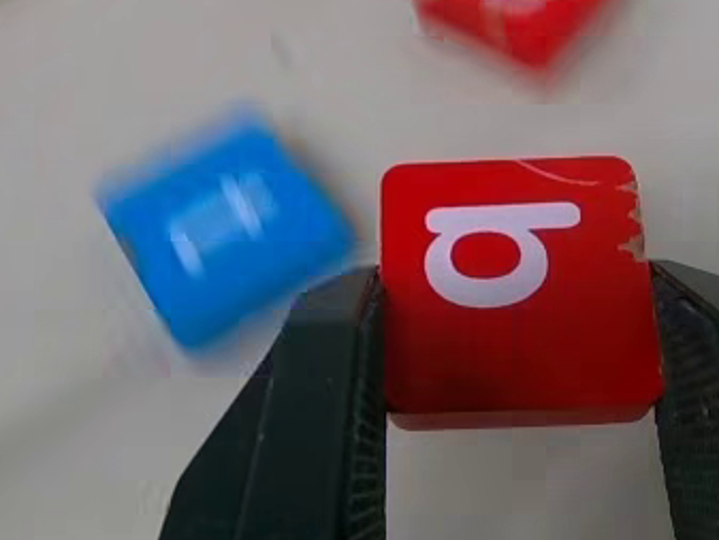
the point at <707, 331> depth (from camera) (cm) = 7.6
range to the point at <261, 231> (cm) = 13.4
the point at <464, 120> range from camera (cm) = 15.1
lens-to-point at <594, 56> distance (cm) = 15.1
